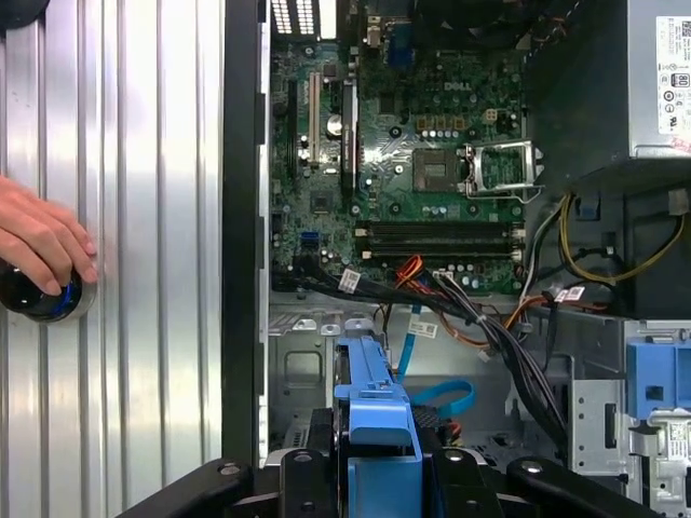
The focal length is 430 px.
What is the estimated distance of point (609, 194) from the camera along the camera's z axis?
1.347 feet

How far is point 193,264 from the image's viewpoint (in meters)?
0.427

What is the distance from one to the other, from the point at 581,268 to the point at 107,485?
0.519 m

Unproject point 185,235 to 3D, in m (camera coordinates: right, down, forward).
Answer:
(-0.157, -0.028, 0.427)

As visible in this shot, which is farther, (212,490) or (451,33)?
(451,33)

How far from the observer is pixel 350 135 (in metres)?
0.344

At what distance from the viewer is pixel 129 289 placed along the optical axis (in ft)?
1.396

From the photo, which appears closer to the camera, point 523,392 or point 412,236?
point 523,392

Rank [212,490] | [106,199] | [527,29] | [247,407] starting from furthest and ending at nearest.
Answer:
[106,199] → [527,29] → [247,407] → [212,490]

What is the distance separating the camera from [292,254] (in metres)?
0.408

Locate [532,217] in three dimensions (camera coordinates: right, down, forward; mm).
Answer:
(189, -46, 424)

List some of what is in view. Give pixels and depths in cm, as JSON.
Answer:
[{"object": "round black knob", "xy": [43, 303], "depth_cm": 38.0}]

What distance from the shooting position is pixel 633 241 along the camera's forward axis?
16.35 inches

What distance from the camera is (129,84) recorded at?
1.398 feet

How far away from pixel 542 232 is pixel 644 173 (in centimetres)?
10.3

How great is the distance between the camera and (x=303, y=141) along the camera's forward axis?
40.4cm

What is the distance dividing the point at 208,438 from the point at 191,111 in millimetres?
328

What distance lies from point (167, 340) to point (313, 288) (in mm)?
174
